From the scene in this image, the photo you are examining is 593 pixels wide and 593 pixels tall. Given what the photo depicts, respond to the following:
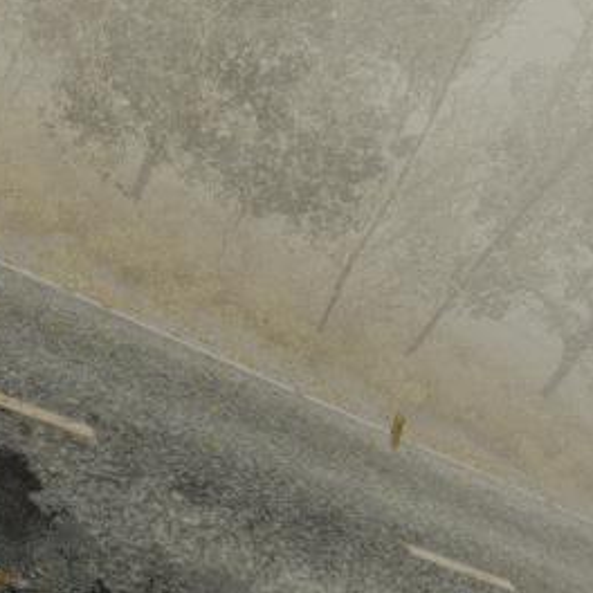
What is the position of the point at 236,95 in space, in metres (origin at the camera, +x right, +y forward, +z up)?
(-1.18, 13.36, 3.50)

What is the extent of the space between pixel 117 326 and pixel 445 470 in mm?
5423

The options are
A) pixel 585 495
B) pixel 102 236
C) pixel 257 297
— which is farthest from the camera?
pixel 585 495

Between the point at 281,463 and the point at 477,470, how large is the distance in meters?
5.88

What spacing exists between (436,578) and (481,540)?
6.53 ft

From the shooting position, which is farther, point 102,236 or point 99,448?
point 102,236

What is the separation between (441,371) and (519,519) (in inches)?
316

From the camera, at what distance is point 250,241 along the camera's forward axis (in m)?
19.7

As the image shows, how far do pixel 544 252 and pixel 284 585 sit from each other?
1647cm

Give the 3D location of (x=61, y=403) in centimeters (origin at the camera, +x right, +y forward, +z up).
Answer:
(-197, 570, -90)

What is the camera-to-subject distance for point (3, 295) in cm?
722

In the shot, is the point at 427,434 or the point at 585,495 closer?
the point at 427,434

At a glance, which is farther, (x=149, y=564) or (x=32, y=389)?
(x=32, y=389)

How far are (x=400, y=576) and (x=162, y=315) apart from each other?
534 centimetres

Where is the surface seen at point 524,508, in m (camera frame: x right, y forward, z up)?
(3.32, 11.49, -3.28)

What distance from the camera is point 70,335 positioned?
7.25 meters

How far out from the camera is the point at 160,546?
4707 millimetres

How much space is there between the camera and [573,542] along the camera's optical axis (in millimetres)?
11225

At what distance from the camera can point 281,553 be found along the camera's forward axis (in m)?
5.63

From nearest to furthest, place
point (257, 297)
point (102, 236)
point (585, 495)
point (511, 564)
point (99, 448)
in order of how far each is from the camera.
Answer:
point (99, 448) < point (511, 564) < point (102, 236) < point (257, 297) < point (585, 495)

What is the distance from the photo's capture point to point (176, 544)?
4.85 meters

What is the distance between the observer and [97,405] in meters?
6.07

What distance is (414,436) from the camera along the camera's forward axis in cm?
1264
